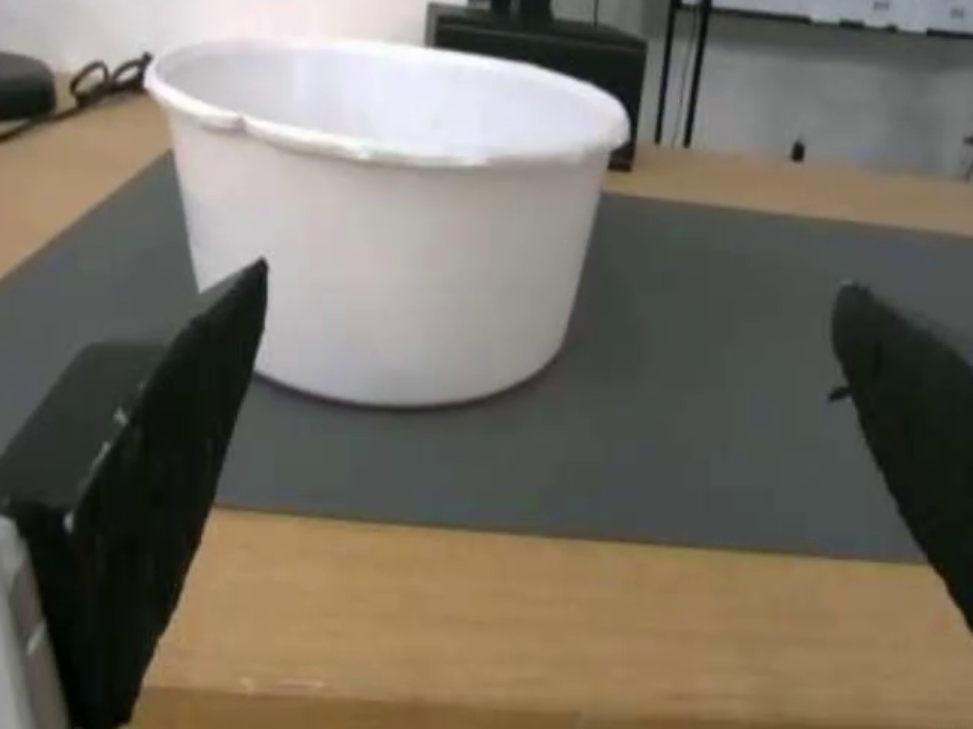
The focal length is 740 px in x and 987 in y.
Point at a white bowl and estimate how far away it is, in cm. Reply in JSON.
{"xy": [413, 189], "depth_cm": 26.6}
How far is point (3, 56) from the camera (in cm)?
66.1
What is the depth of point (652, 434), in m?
0.322
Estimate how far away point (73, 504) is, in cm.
7.5
